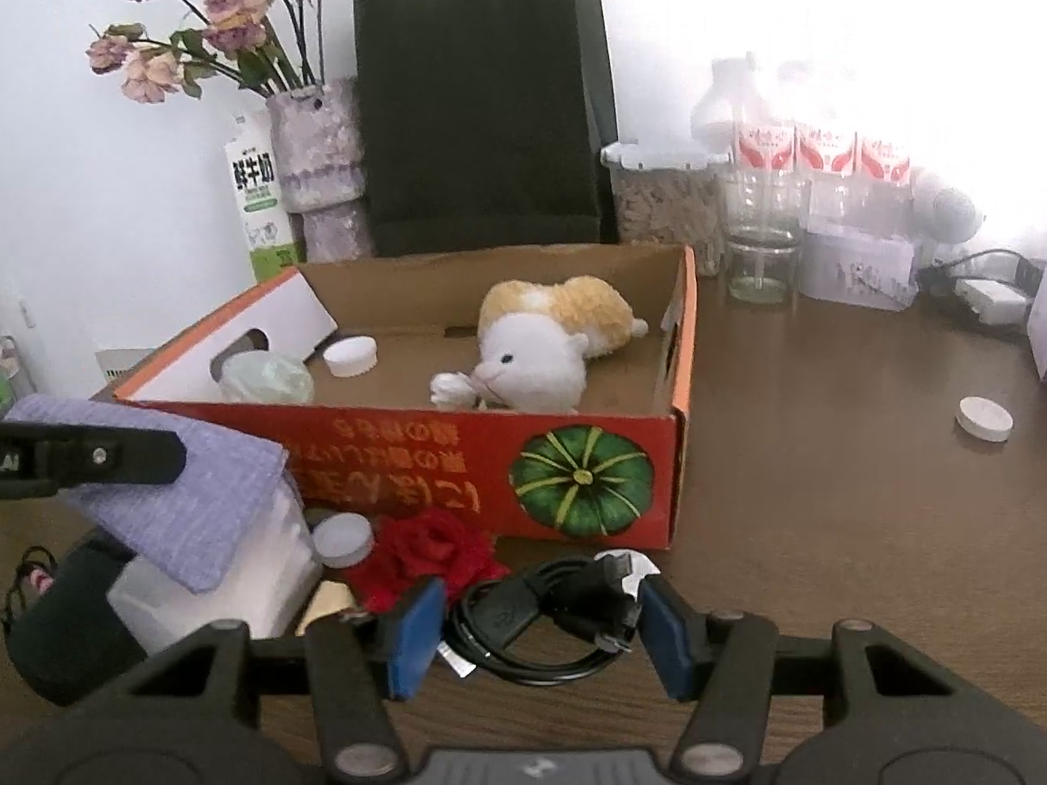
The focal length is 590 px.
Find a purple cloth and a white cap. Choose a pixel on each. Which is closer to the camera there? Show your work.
Purple cloth: at (186, 525), depth ~ 18.4 cm
White cap: at (349, 357), depth ~ 42.2 cm
Depths: 18.4 < 42.2
Closer: purple cloth
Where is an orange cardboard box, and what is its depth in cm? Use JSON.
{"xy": [595, 475], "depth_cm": 23.5}
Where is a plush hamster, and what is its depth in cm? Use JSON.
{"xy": [538, 335], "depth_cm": 33.6}
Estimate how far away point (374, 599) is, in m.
0.21
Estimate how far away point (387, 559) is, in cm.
22.7
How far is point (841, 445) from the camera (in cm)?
30.6
